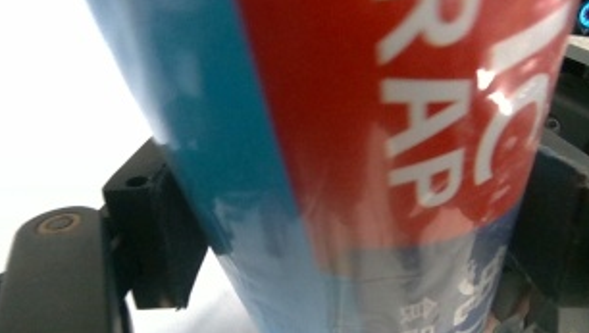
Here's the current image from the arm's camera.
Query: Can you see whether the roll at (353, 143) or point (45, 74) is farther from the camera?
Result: Point (45, 74) is more distant.
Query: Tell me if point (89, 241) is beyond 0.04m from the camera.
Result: Yes.
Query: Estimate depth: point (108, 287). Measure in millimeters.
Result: It's roughly 63mm from the lens.
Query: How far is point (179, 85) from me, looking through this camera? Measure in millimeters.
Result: About 63mm.
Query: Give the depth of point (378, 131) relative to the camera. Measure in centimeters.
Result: The depth is 5.8cm.
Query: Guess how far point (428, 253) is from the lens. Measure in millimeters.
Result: Looks like 72mm.
